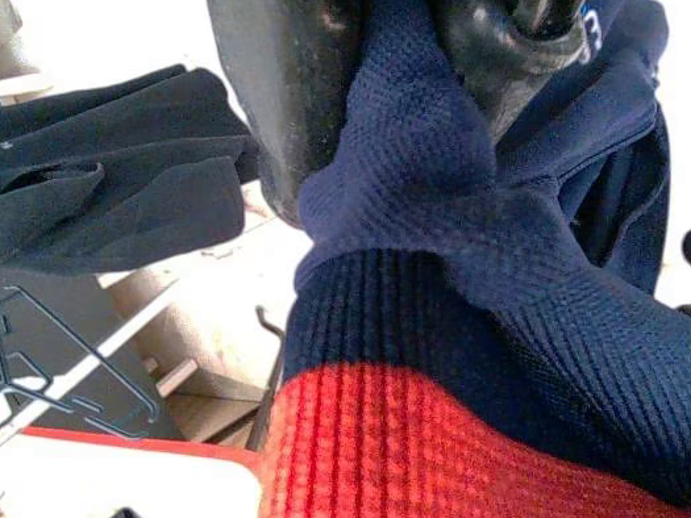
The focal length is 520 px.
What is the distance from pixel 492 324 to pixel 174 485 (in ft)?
2.134

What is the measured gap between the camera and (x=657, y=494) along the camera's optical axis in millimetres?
68

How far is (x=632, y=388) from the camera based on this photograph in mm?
64

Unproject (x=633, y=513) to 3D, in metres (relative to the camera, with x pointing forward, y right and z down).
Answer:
(0.065, 0.036, 0.032)

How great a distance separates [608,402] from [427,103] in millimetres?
43

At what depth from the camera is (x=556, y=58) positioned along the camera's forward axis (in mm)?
61

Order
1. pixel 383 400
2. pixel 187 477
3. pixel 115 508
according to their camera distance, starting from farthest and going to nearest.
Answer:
pixel 115 508 → pixel 187 477 → pixel 383 400

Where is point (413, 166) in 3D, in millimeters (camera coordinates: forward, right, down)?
(57, 7, -10)

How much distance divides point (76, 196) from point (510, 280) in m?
0.669

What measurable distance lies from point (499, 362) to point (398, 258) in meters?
0.019

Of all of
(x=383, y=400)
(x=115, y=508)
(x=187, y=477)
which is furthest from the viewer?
(x=115, y=508)

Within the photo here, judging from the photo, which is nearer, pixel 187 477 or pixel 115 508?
pixel 187 477

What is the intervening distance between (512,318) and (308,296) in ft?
0.083

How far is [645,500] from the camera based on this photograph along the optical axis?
0.220ft

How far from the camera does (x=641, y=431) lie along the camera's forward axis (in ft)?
0.214

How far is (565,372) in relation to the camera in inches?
2.58

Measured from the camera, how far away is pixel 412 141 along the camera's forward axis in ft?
0.184

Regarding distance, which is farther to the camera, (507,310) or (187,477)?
(187,477)

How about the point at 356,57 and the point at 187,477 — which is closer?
the point at 356,57

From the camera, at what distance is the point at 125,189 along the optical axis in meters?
0.687

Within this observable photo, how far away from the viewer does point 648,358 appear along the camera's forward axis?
0.065 metres

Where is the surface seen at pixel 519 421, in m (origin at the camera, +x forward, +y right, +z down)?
(0.065, 0.022, 0.020)
